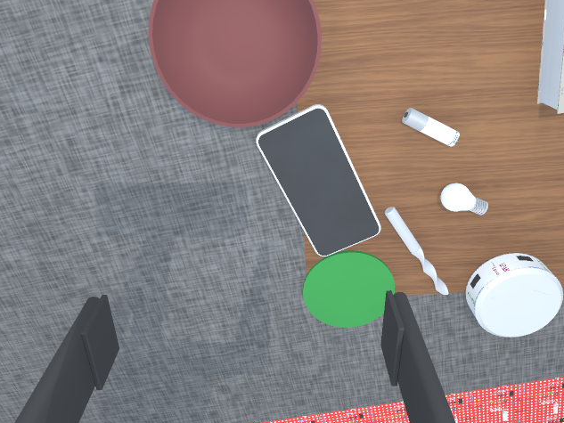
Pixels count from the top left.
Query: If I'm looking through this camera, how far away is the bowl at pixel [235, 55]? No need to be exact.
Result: Looking through the camera, the bowl at pixel [235, 55] is about 38 centimeters away.
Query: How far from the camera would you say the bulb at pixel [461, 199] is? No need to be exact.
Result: The bulb at pixel [461, 199] is at a depth of 42 centimeters.
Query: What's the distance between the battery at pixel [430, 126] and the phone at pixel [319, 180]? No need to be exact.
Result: As the crow flies, the battery at pixel [430, 126] to the phone at pixel [319, 180] is 11 centimeters.
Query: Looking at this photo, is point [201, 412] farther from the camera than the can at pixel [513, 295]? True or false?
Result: True.
